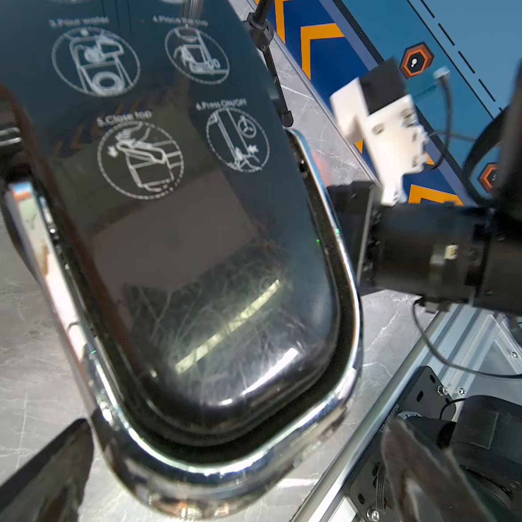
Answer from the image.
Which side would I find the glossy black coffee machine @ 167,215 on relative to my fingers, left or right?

left

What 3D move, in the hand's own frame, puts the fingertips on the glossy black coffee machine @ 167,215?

2.0 cm left / 6.2 cm up / 1.7 cm forward

